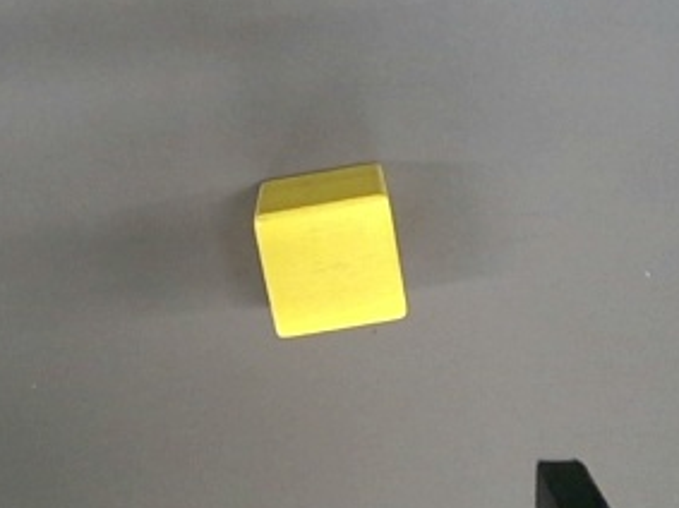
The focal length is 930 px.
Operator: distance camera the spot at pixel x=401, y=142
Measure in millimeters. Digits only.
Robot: 376
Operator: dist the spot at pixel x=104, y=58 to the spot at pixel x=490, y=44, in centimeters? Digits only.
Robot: 15.3
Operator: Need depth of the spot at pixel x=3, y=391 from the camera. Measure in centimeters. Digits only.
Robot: 41.2
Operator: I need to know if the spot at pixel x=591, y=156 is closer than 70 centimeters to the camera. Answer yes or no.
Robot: Yes.
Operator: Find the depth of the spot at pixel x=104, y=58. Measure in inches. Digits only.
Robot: 14.2
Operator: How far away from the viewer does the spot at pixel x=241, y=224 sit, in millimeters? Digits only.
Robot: 388
